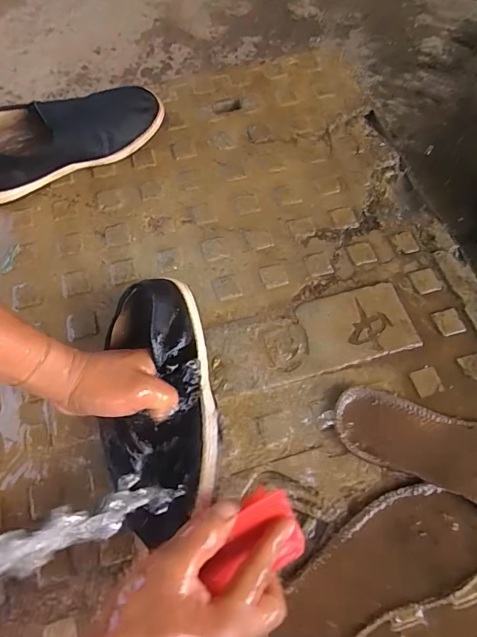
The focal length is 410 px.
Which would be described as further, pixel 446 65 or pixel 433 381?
pixel 446 65

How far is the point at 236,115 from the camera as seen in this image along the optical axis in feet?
1.865

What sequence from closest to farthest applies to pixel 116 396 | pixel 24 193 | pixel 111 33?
pixel 116 396, pixel 24 193, pixel 111 33

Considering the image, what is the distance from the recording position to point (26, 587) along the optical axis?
0.341 m

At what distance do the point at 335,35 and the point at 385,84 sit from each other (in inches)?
8.58

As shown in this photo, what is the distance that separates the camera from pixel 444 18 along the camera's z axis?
106.0 centimetres

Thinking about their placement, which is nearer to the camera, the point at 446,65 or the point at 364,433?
the point at 364,433

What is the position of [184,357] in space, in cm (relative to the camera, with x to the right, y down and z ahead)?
(-4.9, 3.5, 37.4)

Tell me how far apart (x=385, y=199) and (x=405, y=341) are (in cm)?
19.2

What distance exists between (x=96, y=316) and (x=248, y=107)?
35.7 cm

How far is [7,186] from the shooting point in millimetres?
486

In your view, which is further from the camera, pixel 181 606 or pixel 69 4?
pixel 69 4

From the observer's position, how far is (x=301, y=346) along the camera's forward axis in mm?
430

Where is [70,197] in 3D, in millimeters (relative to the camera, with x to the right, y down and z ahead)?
(-211, -152, 518)

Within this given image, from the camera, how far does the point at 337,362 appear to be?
1.393ft

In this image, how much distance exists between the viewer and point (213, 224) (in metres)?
0.499

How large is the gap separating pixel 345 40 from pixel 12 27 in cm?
95.4

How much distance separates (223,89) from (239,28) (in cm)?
70.3

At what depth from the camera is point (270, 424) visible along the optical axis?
1.308 ft

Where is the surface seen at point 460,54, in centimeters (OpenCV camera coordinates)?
(54.6, -64.9, 101.6)

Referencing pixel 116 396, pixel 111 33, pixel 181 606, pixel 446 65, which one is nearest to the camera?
pixel 181 606

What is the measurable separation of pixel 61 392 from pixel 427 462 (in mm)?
322

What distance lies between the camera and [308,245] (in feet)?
1.595
